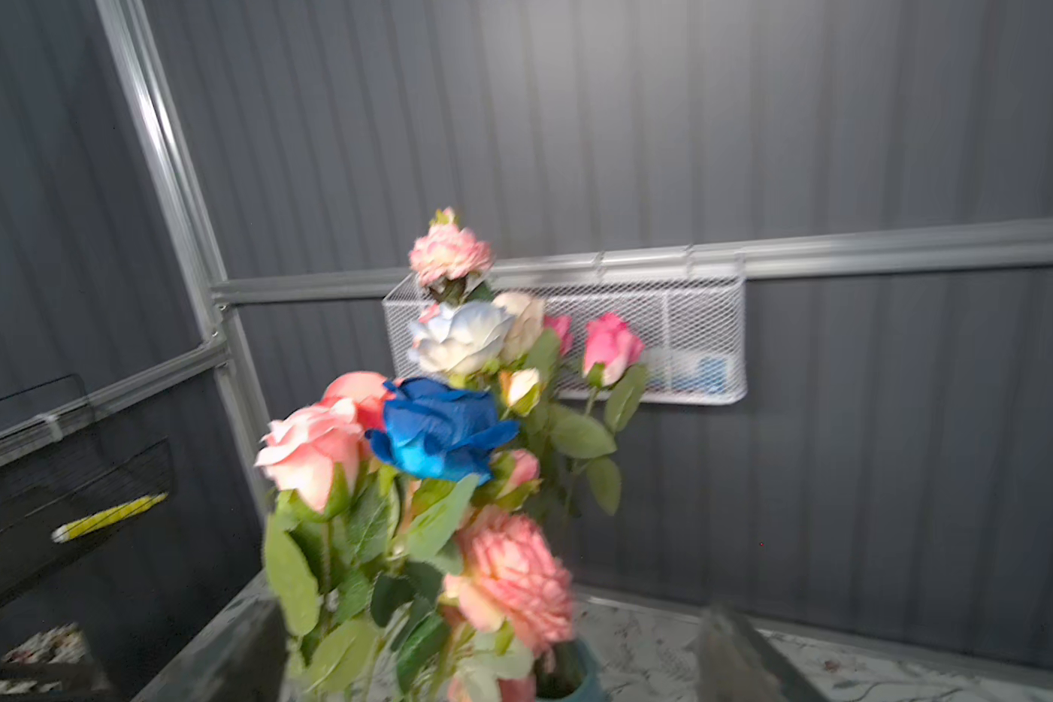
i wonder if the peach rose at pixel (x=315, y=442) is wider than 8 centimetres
nope
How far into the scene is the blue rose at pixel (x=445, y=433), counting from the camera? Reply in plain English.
The camera is 24.1 centimetres from the blue rose at pixel (x=445, y=433).
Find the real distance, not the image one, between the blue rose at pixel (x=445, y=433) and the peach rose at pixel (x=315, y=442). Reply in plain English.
8.7 centimetres
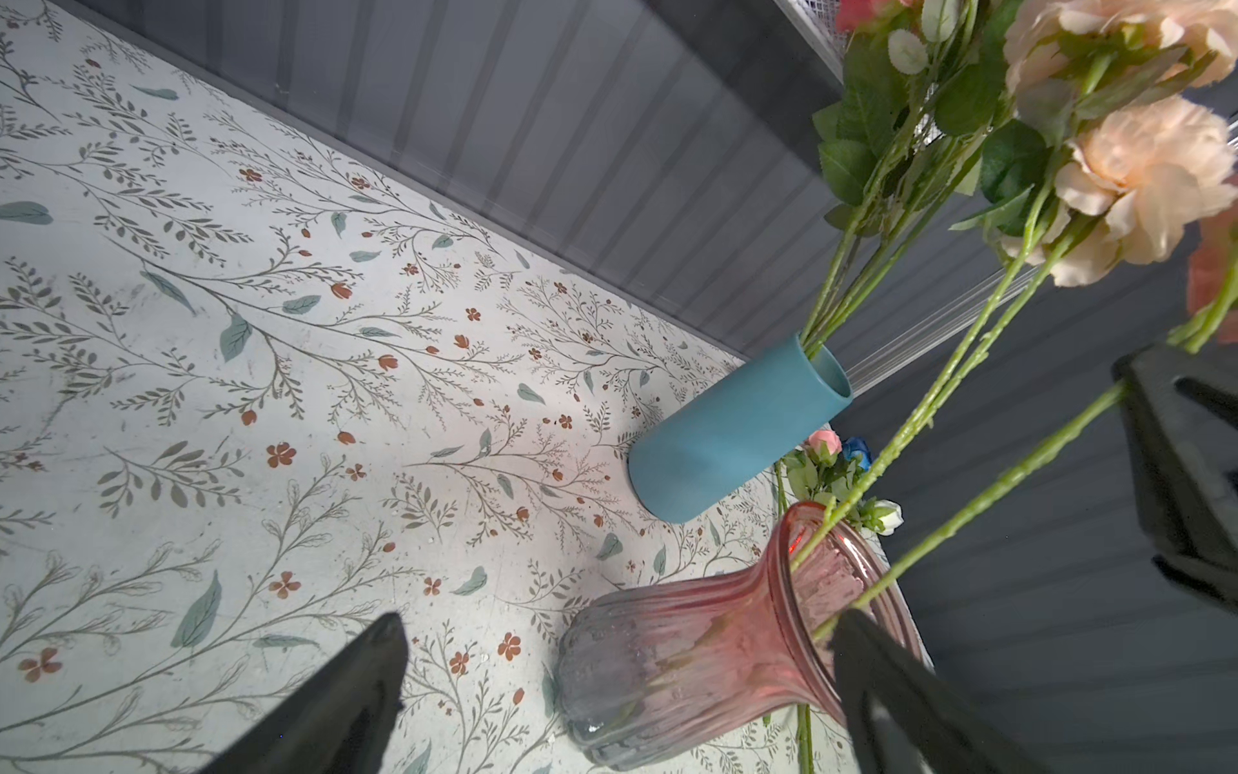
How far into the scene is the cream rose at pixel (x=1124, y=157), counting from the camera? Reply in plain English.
The camera is 18.3 centimetres from the cream rose at pixel (x=1124, y=157).
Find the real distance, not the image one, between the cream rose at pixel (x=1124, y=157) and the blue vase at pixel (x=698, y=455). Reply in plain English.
30.0 centimetres
